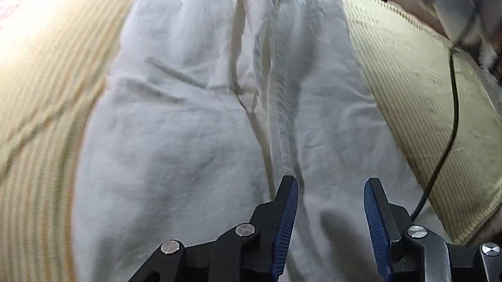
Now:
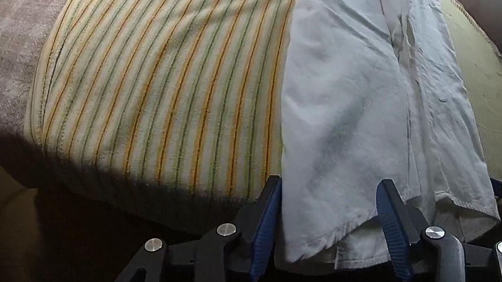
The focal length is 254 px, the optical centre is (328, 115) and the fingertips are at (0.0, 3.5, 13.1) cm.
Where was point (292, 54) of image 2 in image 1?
[83, 161]
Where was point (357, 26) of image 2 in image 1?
[174, 87]
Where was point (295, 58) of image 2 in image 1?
[85, 165]
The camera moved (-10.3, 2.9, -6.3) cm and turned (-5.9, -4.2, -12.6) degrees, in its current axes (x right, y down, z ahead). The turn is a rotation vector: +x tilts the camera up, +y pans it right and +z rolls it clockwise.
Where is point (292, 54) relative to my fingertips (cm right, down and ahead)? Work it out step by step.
In image 1: (83, 161)
Lens distortion: too large to triangulate
Depth by eye ≈ 15.5 cm
Right of the camera = (x - centre x) × depth / focal length = (292 - 328) × 15.5 / 254 = -2.2 cm
Down from the camera = (y - centre y) × depth / focal length = (54 - 115) × 15.5 / 254 = -3.7 cm
Offset = (right, down, depth) - fingertips = (-2.2, -3.7, 15.5) - (0.0, 3.5, 13.1) = (-2.2, -7.2, 2.4) cm
Between the fingers? no
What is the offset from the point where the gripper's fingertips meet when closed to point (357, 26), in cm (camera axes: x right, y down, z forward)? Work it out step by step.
In image 1: (174, 87)
Lens distortion: too large to triangulate
Depth by eye ≈ 20.2 cm
Right of the camera ≈ 2.4 cm
Down from the camera ≈ -7.4 cm
Offset = (right, down, depth) - fingertips = (2.4, -7.4, 20.2) - (0.0, 3.5, 13.1) = (2.4, -10.9, 7.1) cm
Between the fingers? no
